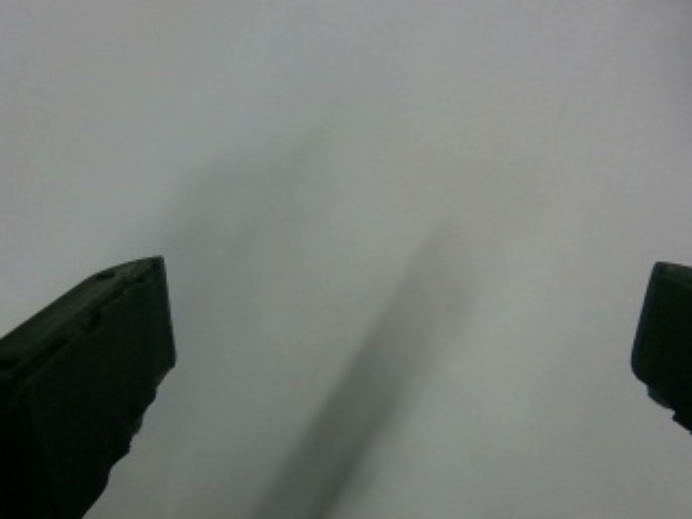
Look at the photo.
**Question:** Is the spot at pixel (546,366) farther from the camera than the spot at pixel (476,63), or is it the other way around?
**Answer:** spot at pixel (476,63)

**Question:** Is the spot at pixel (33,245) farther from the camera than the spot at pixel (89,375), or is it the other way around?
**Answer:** spot at pixel (33,245)

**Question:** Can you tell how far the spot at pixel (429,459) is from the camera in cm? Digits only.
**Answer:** 17.1

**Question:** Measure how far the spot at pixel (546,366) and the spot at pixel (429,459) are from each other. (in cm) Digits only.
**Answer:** 5.9

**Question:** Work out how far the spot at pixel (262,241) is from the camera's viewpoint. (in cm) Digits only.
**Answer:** 19.3

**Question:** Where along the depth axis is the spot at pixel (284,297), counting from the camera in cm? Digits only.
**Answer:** 18.7

